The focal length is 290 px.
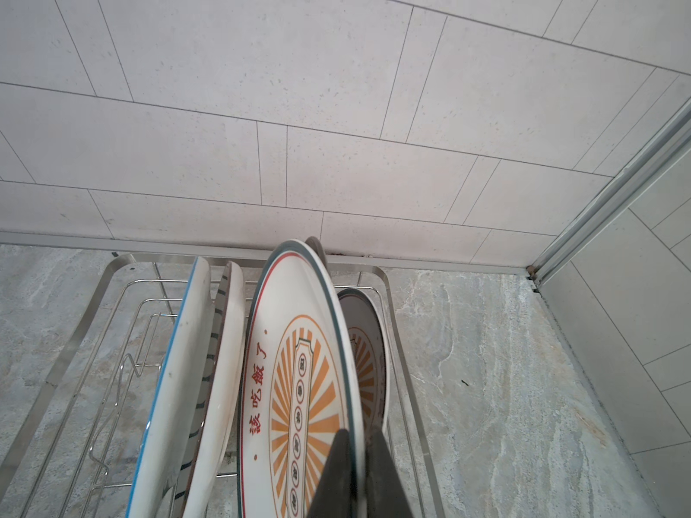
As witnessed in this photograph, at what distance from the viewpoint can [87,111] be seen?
35.8 centimetres

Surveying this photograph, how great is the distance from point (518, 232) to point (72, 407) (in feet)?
2.268

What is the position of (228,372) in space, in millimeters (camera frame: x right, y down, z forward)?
(-71, 65, 174)

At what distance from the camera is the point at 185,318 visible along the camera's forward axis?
18.0 centimetres

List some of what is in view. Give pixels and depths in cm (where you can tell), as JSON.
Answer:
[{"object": "chrome dish rack", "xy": [106, 290]}, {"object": "orange sunburst plate", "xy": [296, 380], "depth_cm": 14.8}, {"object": "navy-striped plate", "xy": [220, 358], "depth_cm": 17.5}]

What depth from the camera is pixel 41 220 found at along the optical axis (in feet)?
1.492

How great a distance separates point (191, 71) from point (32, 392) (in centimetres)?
37.5

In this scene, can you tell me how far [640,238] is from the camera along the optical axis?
449 millimetres

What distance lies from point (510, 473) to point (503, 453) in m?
0.020

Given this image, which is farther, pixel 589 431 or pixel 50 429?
pixel 589 431

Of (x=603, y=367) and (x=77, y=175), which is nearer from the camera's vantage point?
(x=77, y=175)

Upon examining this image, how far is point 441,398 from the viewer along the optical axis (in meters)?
0.388

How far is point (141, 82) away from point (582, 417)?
2.302 ft

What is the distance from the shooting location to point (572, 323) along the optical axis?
540 millimetres

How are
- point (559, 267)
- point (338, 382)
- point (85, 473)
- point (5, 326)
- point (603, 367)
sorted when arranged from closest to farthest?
point (338, 382), point (85, 473), point (5, 326), point (603, 367), point (559, 267)

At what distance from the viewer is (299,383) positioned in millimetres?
145

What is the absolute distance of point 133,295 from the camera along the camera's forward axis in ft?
1.347

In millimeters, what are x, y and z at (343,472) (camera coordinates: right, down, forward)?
(0, 51, 70)
